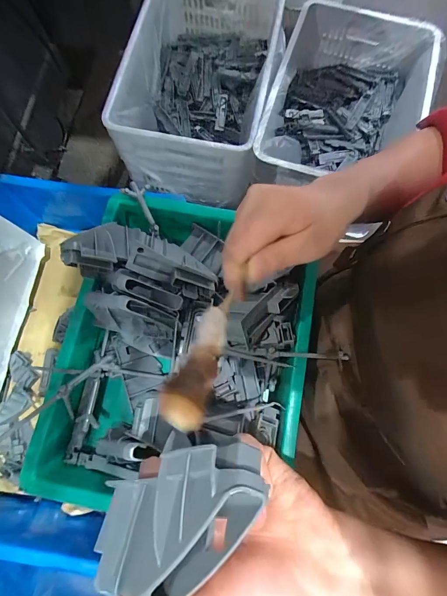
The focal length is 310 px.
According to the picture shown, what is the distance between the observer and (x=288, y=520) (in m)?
0.175

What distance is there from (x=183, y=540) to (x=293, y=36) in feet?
3.383

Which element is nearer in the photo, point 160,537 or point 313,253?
point 160,537

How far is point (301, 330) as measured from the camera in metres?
0.330

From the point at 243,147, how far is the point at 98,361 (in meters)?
0.570

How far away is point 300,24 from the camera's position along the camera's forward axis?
78.7 centimetres

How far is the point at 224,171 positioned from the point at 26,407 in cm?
80.6

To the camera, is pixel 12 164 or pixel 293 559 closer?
pixel 293 559

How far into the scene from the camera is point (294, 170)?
682 mm

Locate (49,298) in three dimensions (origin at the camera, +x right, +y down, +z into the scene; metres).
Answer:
(-0.518, 0.001, 0.914)

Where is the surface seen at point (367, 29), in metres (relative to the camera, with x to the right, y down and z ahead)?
(0.385, -0.717, 0.821)

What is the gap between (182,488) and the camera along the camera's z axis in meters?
0.136

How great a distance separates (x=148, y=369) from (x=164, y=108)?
0.820 metres

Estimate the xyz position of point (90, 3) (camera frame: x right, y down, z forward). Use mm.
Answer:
(-323, -713, 744)

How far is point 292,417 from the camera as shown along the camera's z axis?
0.318 meters

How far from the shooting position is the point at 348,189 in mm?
263

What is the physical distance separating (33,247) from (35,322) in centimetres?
21.6

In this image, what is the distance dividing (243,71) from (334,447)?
984 millimetres

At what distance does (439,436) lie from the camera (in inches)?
7.98

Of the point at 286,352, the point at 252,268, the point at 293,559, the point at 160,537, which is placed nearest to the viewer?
the point at 160,537

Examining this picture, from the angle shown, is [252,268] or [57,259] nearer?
[252,268]

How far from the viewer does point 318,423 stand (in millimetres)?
347

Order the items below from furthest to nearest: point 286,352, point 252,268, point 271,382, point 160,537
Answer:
point 271,382 > point 286,352 > point 252,268 > point 160,537
